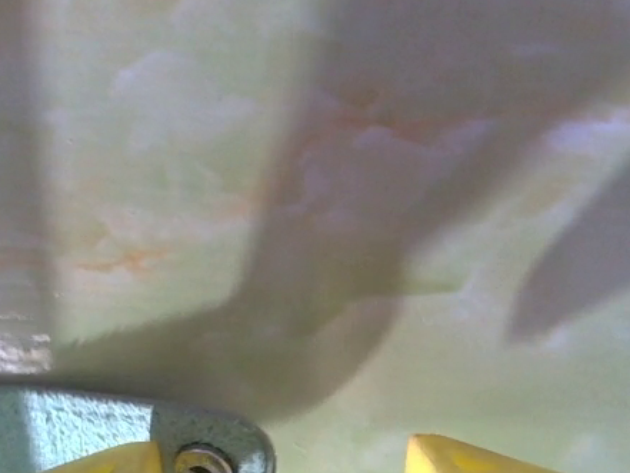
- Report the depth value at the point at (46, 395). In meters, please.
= 0.090
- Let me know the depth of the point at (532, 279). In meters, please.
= 0.099
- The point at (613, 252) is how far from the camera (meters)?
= 0.100
